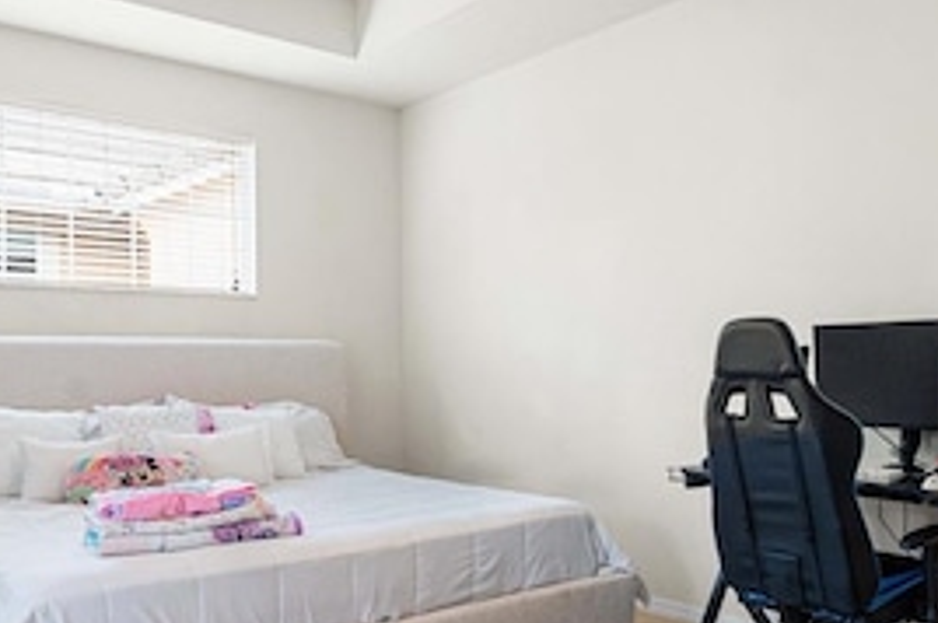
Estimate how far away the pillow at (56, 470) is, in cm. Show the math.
Edge pixels: (21, 450), (102, 450)
Real size ~ 31.5 cm
Apparent size = 102 - 21 = 81 px
Focal length ~ 940 px
Depth = focal length * real size / apparent size = 940 * 31.5 / 81 = 365.6 cm
